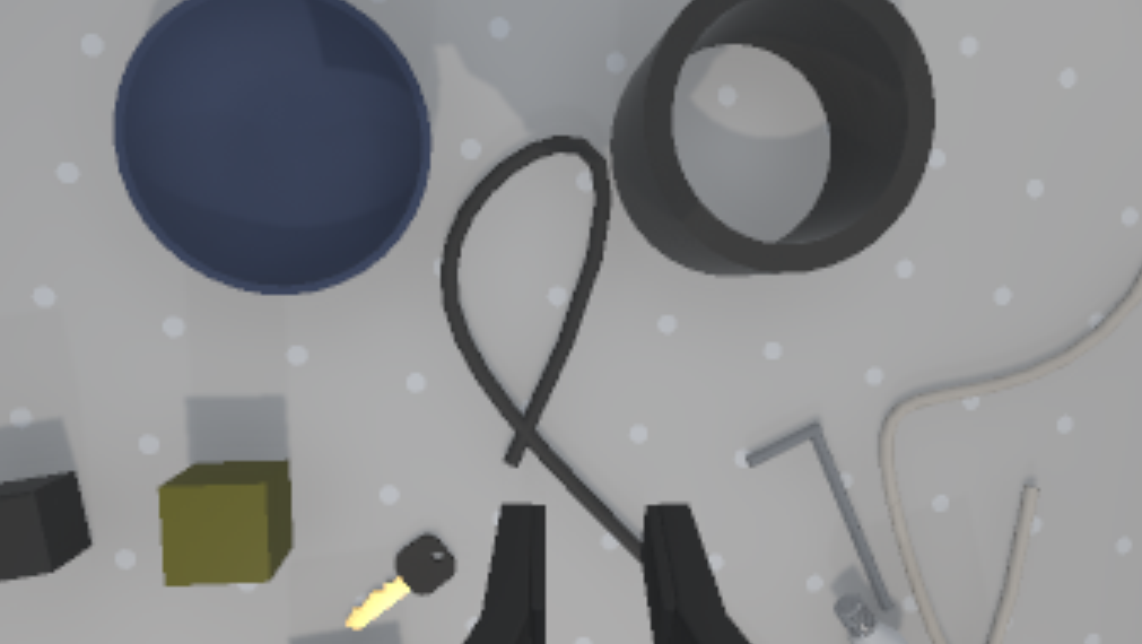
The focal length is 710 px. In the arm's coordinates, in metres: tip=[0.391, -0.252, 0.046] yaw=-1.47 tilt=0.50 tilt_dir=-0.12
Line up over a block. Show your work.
Block: at (225, 523)
Spot straight below the gripper: (532, 419)
Error right in the picture ≈ -0.102 m
Error up in the picture ≈ -0.027 m
Picture right, in the arm's axes = (cos(yaw), sin(yaw)) = (cos(-1.47), sin(-1.47)) = (0.101, -0.995)
Picture up, in the arm's axes = (-sin(yaw), cos(yaw)) = (0.995, 0.101)
Move = error right × picture right + error up × picture up = -0.102 × (0.101, -0.995) + (-0.027) × (0.995, 0.101) = (-0.037, 0.099) m
Target = tip + move = (0.391, -0.252) + (-0.037, 0.099) = (0.354, -0.153) m
Length of the move = √((-0.037)² + 0.099²) = 0.106 m
Lined up already (within 0.02 m)? 0.106 ≥ 0.02, so no
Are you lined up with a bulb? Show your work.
Bulb: at (872, 642)
Spot straight below the gripper: (532, 419)
Error right in the picture ≈ 0.130 m
Error up in the picture ≈ -0.090 m
Picture right, in the arm's axes = (cos(yaw), sin(yaw)) = (cos(-1.47), sin(-1.47)) = (0.101, -0.995)
Picture up, in the arm's axes = (-sin(yaw), cos(yaw)) = (0.995, 0.101)
Move = error right × picture right + error up × picture up = 0.130 × (0.101, -0.995) + (-0.090) × (0.995, 0.101) = (-0.076, -0.138) m
Target = tip + move = (0.391, -0.252) + (-0.076, -0.138) = (0.315, -0.390) m
Length of the move = √((-0.076)² + (-0.138)²) = 0.158 m
Lined up (within 0.02 m)? 0.158 ≥ 0.02, so no
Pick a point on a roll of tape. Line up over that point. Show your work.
Roll of tape: at (852, 93)
Spot straight below the gripper: (532, 419)
Error right in the picture ≈ 0.111 m
Error up in the picture ≈ 0.114 m
Picture right, in the arm's axes = (cos(yaw), sin(yaw)) = (cos(-1.47), sin(-1.47)) = (0.101, -0.995)
Picture up, in the arm's axes = (-sin(yaw), cos(yaw)) = (0.995, 0.101)
Move = error right × picture right + error up × picture up = 0.111 × (0.101, -0.995) + 0.114 × (0.995, 0.101) = (0.125, -0.099) m
Target = tip + move = (0.391, -0.252) + (0.125, -0.099) = (0.516, -0.351) m
Length of the move = √(0.125² + (-0.099)²) = 0.159 m
Lined up already (within 0.02 m)? 0.159 ≥ 0.02, so no
